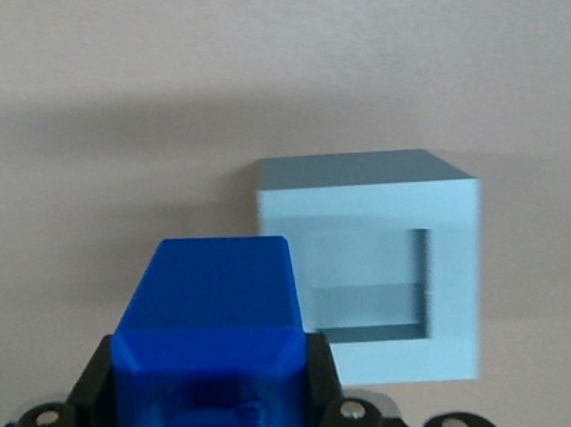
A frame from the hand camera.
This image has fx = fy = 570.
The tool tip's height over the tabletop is 16.3 cm.
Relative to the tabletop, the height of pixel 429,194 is 7.8 cm.
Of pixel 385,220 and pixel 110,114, pixel 110,114 is lower.
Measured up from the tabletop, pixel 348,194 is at 7.7 cm.
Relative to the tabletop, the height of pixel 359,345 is 7.8 cm.
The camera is 30.7 cm above the tabletop.
